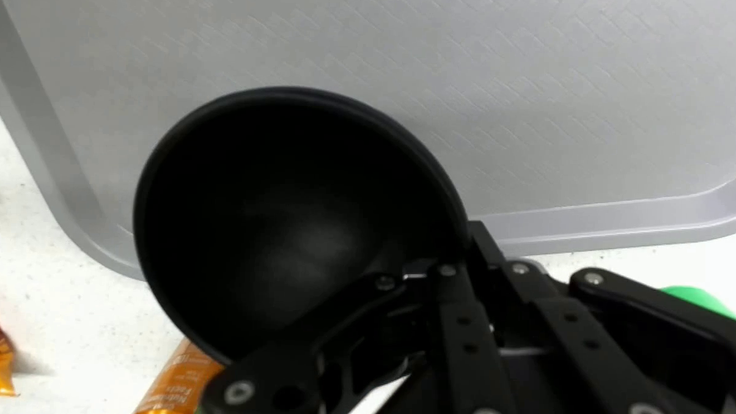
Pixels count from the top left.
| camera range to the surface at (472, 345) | 8.7 centimetres |
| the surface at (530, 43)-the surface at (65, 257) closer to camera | The surface at (530, 43) |
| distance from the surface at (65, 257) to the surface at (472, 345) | 31.4 centimetres |
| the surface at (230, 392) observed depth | 8.5 centimetres |
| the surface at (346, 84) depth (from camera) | 23.0 centimetres |
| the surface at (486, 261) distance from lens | 13.4 centimetres |
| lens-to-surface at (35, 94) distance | 24.6 centimetres |
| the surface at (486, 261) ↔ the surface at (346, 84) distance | 13.3 centimetres |
